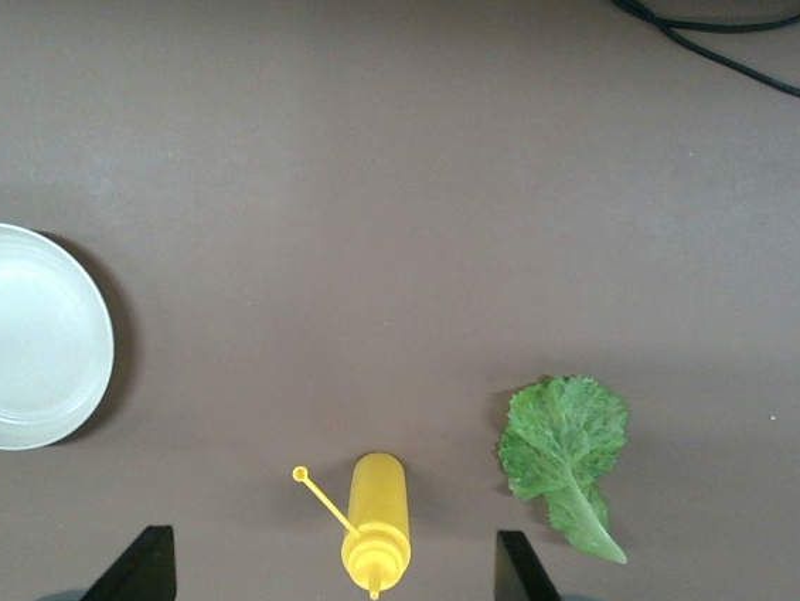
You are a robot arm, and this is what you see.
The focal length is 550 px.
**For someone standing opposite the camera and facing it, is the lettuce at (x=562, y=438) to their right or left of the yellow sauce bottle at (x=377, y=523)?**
left

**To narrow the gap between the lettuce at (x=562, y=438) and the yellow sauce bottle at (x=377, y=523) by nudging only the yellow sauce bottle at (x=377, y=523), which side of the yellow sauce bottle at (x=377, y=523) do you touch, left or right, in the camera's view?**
left

